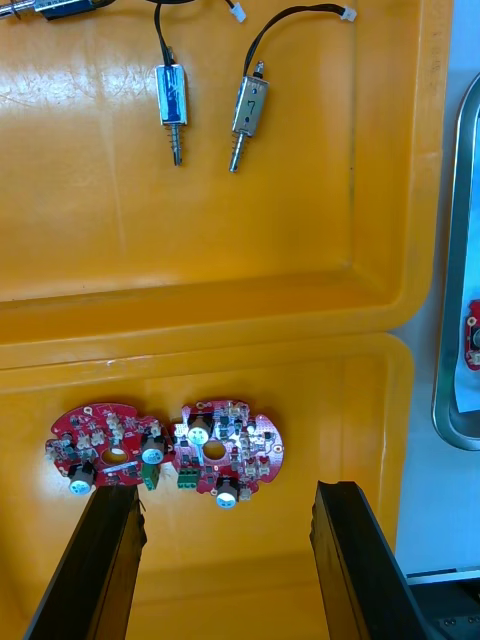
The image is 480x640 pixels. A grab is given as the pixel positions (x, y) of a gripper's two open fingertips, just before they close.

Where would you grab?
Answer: [[212, 119], [271, 136]]

